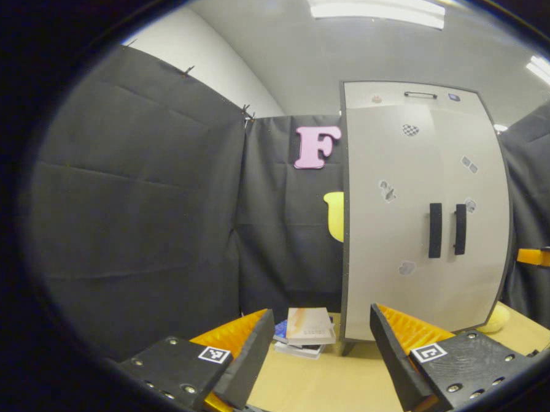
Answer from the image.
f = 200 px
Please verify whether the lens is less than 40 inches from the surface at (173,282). yes
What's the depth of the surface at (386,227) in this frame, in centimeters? 41.5 centimeters
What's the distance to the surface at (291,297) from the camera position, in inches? 39.2 inches
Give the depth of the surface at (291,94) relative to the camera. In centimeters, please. 224.2 centimeters
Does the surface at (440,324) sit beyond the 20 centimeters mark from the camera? yes
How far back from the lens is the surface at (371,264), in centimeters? 42.6 centimeters
